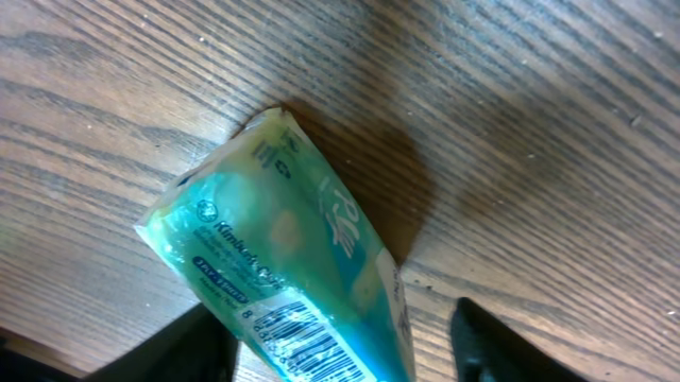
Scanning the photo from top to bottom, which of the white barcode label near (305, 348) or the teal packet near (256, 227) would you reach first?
the teal packet

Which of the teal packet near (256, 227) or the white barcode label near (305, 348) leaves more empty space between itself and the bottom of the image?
the teal packet

